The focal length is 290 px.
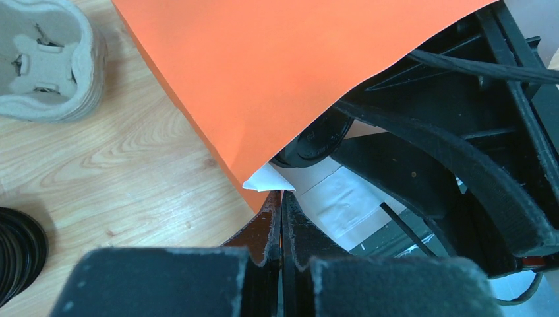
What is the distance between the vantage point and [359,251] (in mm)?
378

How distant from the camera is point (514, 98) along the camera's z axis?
0.303 feet

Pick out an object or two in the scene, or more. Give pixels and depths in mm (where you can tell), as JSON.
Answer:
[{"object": "brown pulp tray", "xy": [46, 63], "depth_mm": 270}, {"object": "orange paper bag", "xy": [283, 66]}]

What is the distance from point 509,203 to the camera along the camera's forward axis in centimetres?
8.4

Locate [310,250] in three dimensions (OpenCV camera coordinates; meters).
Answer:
(0.007, 0.023, 0.074)

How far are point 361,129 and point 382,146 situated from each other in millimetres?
30

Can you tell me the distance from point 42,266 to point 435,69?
0.369m

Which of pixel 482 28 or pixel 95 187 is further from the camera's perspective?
pixel 95 187

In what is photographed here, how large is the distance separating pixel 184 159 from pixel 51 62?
0.154 meters

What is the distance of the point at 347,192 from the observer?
37.1 centimetres

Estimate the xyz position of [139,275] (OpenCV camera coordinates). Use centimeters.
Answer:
(-1.6, 1.3, 3.2)

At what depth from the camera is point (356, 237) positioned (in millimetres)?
377

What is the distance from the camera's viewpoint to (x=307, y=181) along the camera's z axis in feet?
1.176

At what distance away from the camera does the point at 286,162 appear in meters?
0.191

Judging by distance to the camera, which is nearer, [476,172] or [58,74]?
[476,172]

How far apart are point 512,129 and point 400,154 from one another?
0.340 feet

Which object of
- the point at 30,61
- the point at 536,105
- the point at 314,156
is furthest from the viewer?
the point at 30,61

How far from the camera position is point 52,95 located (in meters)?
0.262
